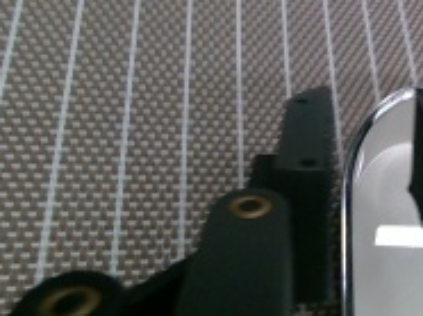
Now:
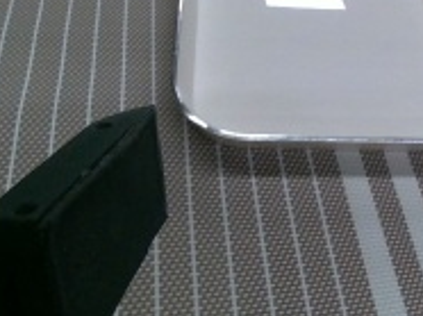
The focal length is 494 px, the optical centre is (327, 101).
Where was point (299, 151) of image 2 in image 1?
out of view
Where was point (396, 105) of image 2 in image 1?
out of view
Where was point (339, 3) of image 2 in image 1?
out of view
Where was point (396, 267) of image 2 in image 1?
out of view
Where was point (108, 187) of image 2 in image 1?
on the gripper
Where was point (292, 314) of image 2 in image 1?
out of view
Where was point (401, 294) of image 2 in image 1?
out of view
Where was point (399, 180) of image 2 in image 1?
out of view
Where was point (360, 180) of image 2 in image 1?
out of view
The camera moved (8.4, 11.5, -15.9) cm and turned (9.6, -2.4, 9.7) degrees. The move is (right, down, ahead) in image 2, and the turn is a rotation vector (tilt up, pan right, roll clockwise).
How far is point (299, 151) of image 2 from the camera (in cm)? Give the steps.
In image 1: out of view, so can't triangulate
Depth by eye ≈ 21.5 cm
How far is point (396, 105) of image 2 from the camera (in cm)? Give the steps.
In image 1: out of view, so can't triangulate
Depth by eye ≈ 24.1 cm
